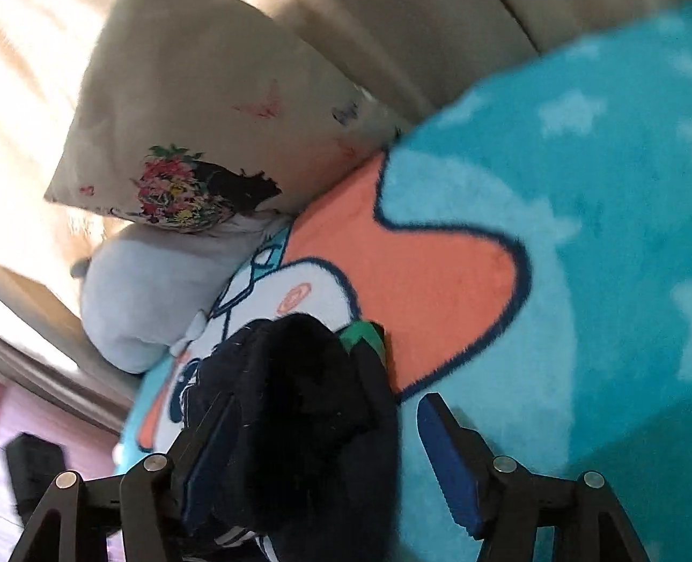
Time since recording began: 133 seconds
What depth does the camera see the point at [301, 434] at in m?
0.129 m

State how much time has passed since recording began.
133 seconds have passed since recording began.

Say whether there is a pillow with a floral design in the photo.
Yes, there is.

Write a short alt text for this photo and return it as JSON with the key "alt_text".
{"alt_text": "A robot gripper above a dark piece of fabric on a colorful blanket, with cushions and curtains behind"}

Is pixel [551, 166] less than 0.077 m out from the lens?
No

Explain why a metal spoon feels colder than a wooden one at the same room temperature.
Metal conducts heat away from your hand faster than wood does, so it feels colder.

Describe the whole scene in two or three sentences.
A gripper reaches over a soft blanket with a cartoon design and pale stars, where a crumpled dark piece of fabric lies. Behind it, a patterned pillow rests on a grey plush-looking object. Light-colored curtains hang in the background with bright light coming through.

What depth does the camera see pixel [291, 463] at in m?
0.120 m

